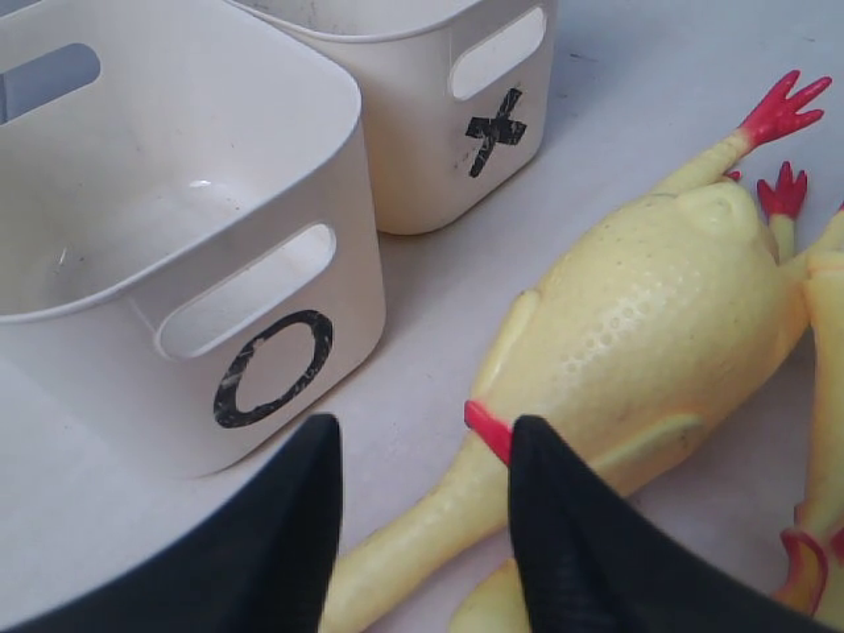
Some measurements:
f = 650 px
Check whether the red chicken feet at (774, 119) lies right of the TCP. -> yes
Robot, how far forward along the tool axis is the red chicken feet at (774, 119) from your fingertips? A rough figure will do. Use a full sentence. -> The approach depth from the fingertips to the red chicken feet at (774, 119) is about 21 cm.
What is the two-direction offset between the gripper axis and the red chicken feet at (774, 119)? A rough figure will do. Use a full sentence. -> To line the gripper up with the red chicken feet at (774, 119) in its own frame, it should move 16 cm to the right and 4 cm up.
